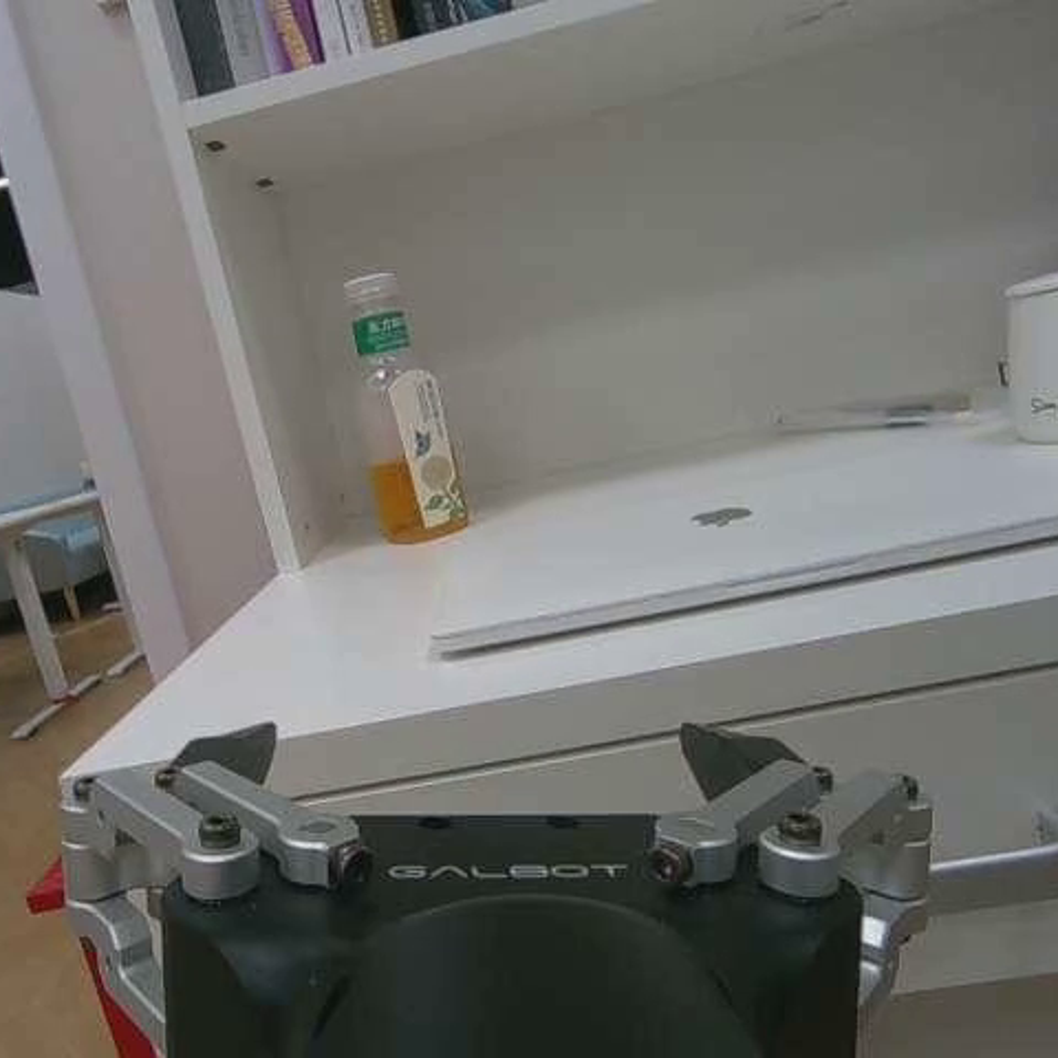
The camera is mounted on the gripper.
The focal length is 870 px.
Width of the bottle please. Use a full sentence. The physical width of the bottle comes out to 6.0 centimeters.
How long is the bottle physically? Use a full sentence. From one end to the other, the bottle is roughly 19.4 centimeters.
